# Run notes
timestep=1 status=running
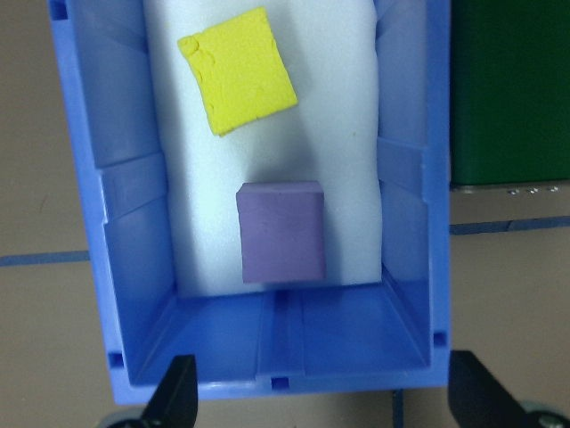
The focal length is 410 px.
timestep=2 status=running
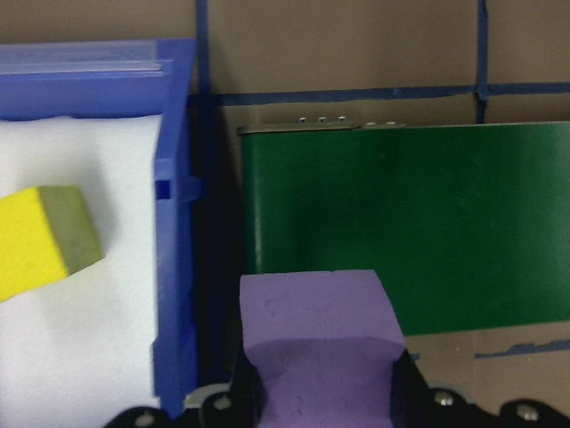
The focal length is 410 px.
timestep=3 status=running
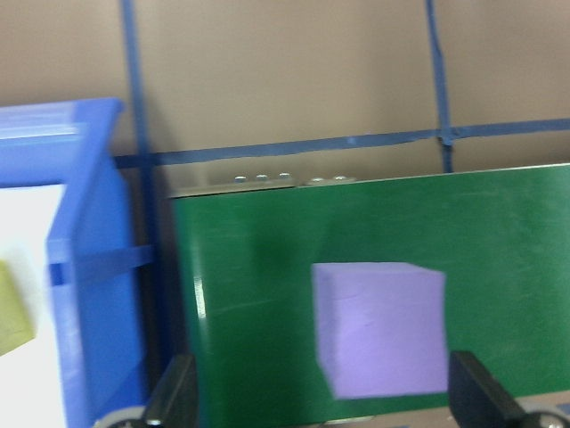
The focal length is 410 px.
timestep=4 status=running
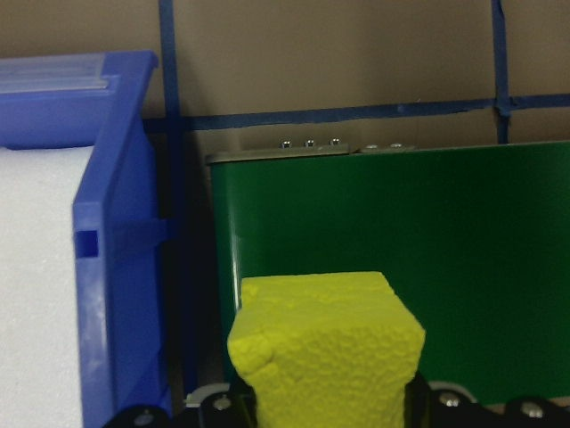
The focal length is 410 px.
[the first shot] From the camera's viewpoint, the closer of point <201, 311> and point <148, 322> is point <148, 322>.
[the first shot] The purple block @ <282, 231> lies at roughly 11.0 in from the camera.
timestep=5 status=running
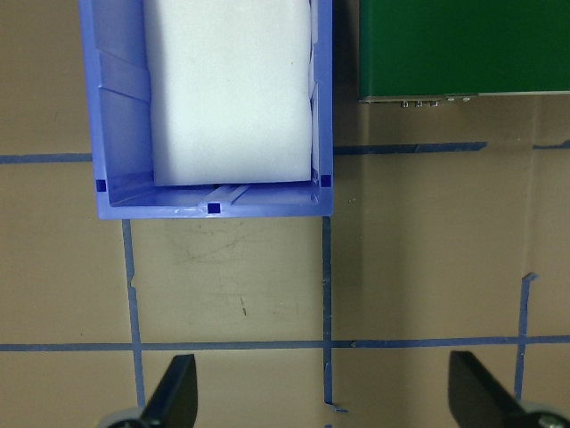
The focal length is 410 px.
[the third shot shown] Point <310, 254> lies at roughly 10.7 in from the camera.
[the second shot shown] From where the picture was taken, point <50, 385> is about 11.8 in away.
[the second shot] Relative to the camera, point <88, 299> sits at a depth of 11.8 in.
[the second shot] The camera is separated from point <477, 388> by 13.7 in.
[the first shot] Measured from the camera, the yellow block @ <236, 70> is 11.1 in away.
